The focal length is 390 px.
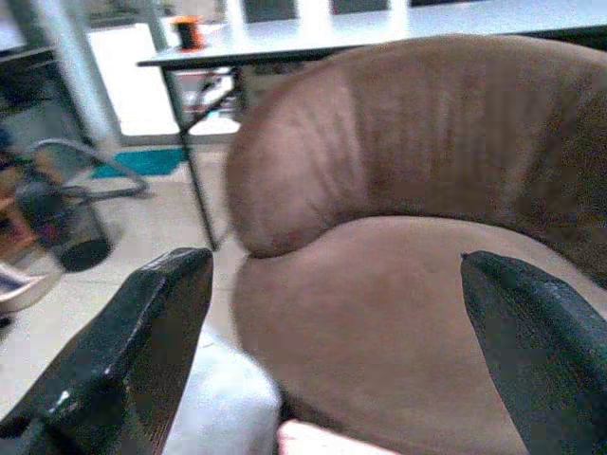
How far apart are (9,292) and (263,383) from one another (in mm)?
1108

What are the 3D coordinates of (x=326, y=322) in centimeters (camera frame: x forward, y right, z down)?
(60.9, 2.9, 14.8)

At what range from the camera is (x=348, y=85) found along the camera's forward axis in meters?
0.810

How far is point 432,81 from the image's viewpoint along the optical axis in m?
0.787

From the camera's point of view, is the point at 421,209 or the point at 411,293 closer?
the point at 411,293

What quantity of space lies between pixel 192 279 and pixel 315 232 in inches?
29.09

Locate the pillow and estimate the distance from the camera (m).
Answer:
(318, 441), 0.526 m

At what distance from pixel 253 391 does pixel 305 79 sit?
608 millimetres

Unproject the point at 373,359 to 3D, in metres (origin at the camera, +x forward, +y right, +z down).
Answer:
(0.549, 0.092, 0.186)

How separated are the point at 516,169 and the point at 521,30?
1.139 ft

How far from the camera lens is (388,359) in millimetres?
545

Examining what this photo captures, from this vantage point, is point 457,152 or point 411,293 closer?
point 411,293

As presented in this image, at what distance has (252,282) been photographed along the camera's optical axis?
0.741 meters

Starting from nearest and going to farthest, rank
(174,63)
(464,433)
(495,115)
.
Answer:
(464,433) → (495,115) → (174,63)

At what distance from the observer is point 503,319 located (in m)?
0.083

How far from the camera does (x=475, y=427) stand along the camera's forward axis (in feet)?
1.559

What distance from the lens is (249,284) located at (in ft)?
2.437

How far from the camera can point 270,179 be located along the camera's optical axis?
2.391 feet
